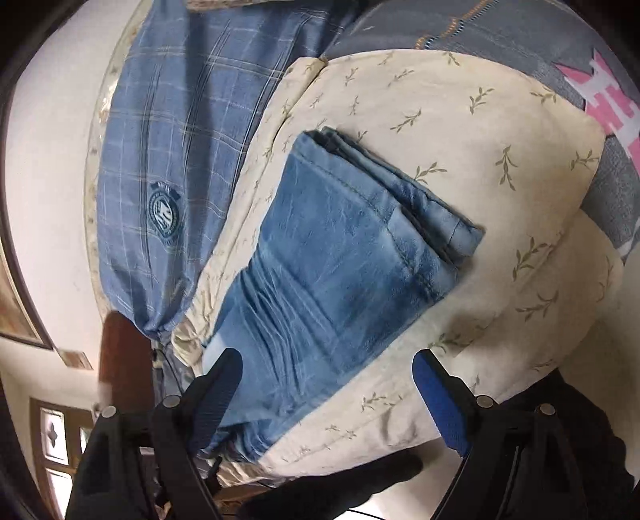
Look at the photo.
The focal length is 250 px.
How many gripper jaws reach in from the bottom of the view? Two
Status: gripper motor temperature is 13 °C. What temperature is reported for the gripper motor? The gripper motor is at 13 °C.
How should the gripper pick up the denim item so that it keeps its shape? Grip all the folded layers together
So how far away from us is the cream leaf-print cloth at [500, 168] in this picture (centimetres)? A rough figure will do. 10 cm
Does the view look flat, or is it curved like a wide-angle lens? Curved, like a wide-angle lens
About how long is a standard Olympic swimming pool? 50 metres
